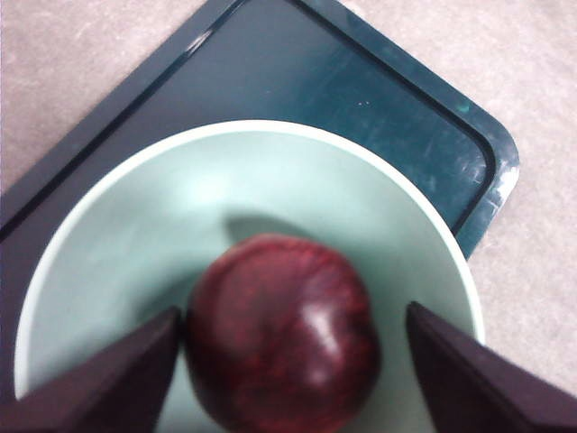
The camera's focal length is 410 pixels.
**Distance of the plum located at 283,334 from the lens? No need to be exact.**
Around 0.10 meters

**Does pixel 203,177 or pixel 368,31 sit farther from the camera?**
Pixel 368,31

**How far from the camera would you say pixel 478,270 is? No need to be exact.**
Around 0.18 meters

